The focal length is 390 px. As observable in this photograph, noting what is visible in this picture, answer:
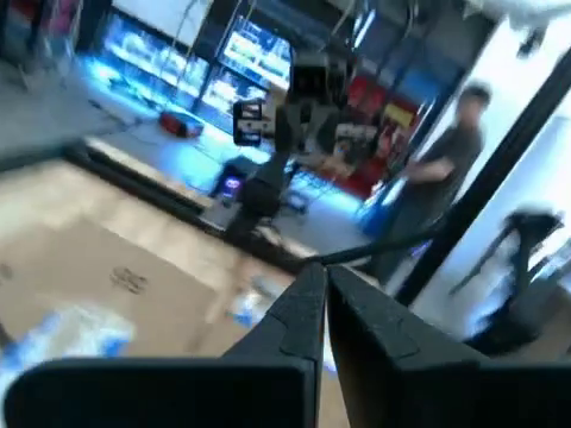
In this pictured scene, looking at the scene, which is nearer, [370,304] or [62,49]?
[370,304]

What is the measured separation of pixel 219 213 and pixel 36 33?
4178 millimetres

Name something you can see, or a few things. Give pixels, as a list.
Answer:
- person [445, 143]

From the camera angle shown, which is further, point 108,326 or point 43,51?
point 43,51

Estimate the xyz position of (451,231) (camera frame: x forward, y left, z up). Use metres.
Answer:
(0.749, -0.326, -0.034)

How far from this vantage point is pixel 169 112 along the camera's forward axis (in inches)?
169.65

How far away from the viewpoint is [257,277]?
70.0 cm

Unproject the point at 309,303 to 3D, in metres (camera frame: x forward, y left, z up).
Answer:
(0.078, -0.005, -0.018)

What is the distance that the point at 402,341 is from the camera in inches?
2.45

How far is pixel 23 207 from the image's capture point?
55.5 centimetres

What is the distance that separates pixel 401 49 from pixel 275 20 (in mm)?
1339

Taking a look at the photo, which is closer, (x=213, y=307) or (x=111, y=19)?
(x=213, y=307)

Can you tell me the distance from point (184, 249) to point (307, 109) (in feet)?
1.12

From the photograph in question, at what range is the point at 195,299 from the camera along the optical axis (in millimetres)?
560

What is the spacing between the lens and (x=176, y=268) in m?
0.60

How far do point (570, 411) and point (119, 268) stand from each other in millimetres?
568

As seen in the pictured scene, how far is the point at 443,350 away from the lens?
6.0cm

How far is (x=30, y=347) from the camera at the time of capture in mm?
371
